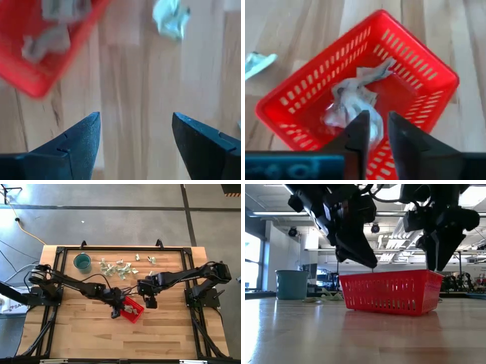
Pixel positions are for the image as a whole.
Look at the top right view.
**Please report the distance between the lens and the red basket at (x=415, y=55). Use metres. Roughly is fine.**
0.18 m

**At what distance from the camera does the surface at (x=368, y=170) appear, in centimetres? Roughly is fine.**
16 cm

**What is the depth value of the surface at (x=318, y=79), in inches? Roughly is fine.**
6 in

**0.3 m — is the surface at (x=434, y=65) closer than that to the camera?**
yes

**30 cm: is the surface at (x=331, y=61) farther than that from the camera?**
no

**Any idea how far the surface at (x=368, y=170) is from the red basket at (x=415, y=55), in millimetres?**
131 mm

